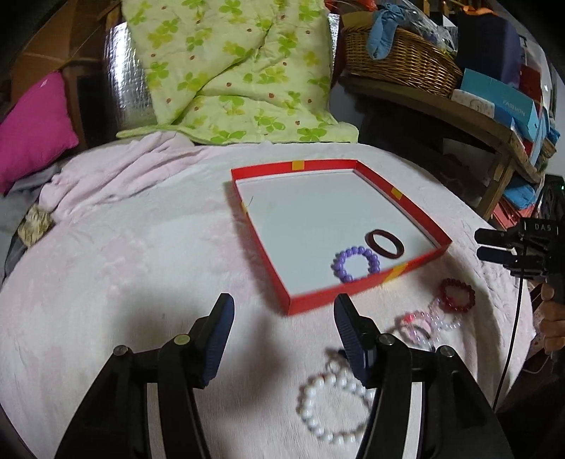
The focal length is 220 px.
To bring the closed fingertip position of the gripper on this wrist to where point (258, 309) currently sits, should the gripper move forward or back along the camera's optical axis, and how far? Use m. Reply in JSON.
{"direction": "forward", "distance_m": 0.069}

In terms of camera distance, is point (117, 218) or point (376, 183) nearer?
point (117, 218)

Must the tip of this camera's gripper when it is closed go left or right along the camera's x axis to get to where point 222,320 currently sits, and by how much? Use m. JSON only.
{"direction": "left", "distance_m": 0.029}

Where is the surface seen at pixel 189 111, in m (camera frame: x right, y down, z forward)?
(-0.347, -0.488, 0.645)

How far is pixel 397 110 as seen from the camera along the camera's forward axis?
2.758ft

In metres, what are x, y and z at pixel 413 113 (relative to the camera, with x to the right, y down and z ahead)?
(0.626, -0.613, 0.757)

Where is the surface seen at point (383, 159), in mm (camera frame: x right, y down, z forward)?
(295, -240, 550)

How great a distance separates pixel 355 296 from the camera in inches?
8.24

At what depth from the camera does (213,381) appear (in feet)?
0.472

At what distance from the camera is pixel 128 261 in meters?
0.224

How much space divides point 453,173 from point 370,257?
0.759 m

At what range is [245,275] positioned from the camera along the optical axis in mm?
227

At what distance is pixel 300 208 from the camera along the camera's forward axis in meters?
0.309

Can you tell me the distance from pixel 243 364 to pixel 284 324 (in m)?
0.053

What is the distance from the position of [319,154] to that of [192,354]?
0.539m

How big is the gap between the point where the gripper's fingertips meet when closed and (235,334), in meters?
0.079

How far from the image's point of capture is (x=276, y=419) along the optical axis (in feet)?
0.407

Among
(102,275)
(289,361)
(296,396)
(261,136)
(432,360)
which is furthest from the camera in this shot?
(261,136)

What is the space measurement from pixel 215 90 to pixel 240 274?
2.369 ft

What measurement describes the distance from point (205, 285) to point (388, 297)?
197 mm

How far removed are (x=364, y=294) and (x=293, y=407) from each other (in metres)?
0.134

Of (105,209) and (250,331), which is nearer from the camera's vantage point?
(250,331)

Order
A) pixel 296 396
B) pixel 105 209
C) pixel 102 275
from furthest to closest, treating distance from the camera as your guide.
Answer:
pixel 105 209, pixel 102 275, pixel 296 396

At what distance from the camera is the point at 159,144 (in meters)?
0.416

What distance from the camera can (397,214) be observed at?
1.069ft

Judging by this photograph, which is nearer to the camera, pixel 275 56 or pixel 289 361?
pixel 289 361

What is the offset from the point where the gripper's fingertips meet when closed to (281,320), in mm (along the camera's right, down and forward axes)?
(0, 38, 60)
